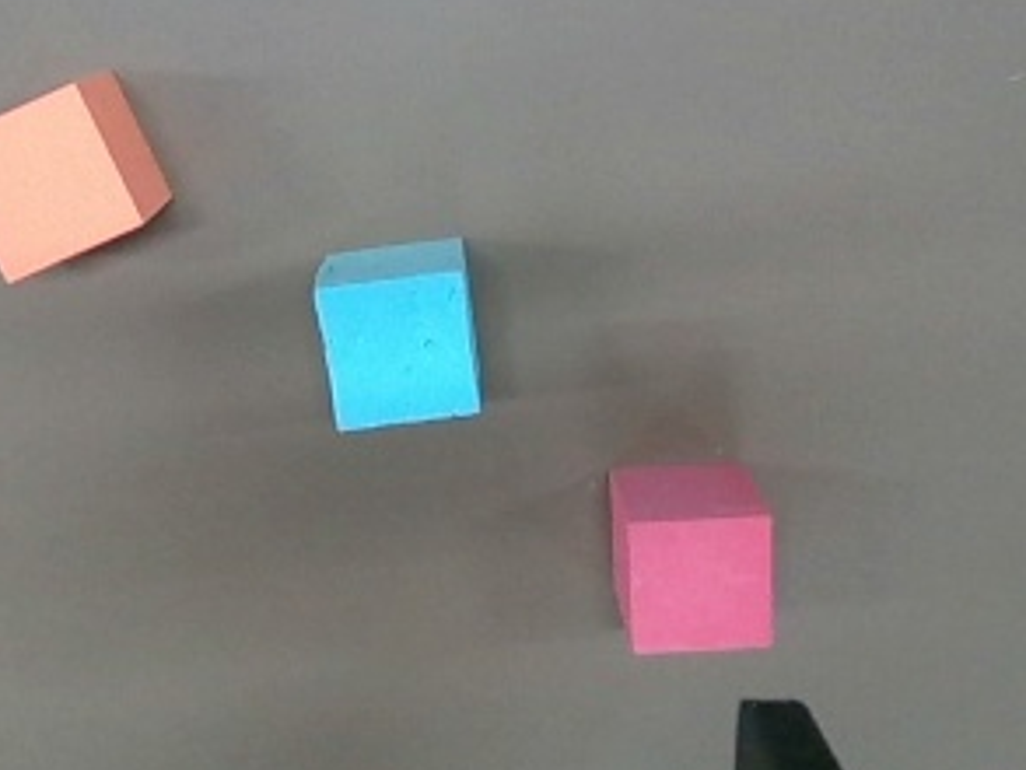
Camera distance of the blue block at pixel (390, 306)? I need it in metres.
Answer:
0.520 m
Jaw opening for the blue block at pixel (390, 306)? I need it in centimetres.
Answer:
5.8 cm
